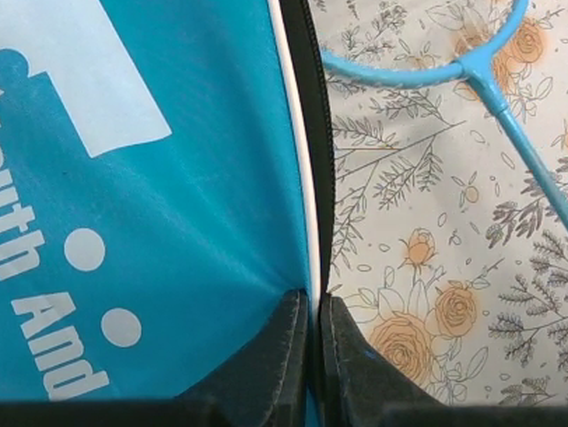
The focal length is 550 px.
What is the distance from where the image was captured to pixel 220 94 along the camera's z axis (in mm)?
152

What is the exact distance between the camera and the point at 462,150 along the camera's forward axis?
0.299 metres

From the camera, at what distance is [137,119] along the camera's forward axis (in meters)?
0.154

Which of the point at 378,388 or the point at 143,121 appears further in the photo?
the point at 143,121

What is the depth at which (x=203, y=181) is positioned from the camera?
15.1 cm

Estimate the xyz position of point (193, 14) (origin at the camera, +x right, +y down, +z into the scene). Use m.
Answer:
(-0.024, -0.054, 0.155)

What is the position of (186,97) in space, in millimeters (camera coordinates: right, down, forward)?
(-26, -32, 154)

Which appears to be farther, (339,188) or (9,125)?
(339,188)

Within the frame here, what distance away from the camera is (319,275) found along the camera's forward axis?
137 millimetres

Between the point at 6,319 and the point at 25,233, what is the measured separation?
0.024m

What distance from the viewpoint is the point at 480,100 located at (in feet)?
1.012

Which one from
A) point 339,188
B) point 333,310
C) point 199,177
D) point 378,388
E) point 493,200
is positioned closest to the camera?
point 378,388

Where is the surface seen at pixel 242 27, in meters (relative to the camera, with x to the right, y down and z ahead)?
(-0.011, -0.050, 0.151)

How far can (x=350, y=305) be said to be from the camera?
0.261 meters

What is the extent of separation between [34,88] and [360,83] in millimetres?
168

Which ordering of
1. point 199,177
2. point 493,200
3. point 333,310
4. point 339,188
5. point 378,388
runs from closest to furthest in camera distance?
point 378,388
point 333,310
point 199,177
point 339,188
point 493,200

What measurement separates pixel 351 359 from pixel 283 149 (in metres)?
0.065

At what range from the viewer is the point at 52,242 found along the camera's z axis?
0.497 ft

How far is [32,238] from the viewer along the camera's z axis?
5.99 inches

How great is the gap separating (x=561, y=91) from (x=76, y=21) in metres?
0.291

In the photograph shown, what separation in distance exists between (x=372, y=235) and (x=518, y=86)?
13.8 centimetres

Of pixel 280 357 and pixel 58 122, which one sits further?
pixel 58 122

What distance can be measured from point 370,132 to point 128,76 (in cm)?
15.0
